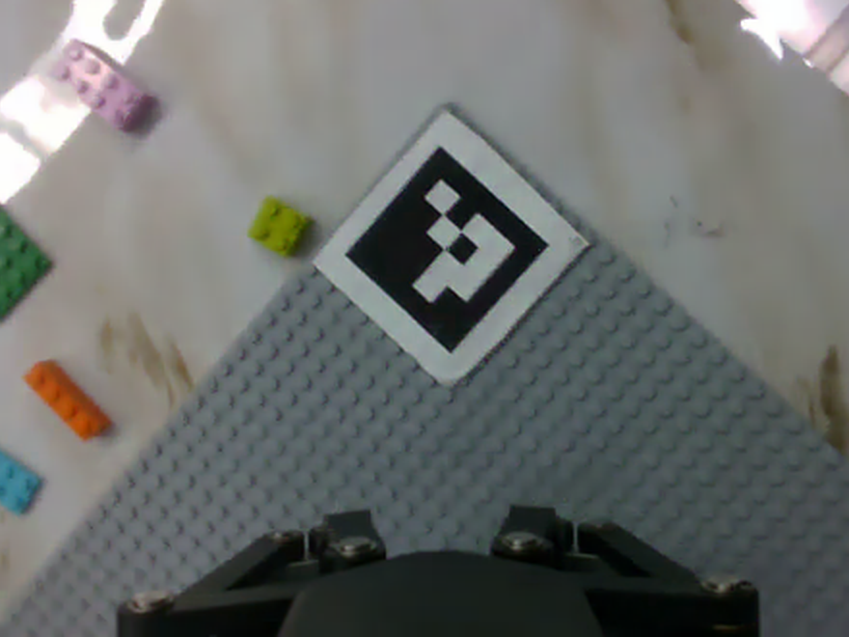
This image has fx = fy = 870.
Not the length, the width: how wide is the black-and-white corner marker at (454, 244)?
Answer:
roughly 7.3cm
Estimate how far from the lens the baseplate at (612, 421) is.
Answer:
roughly 30.2cm
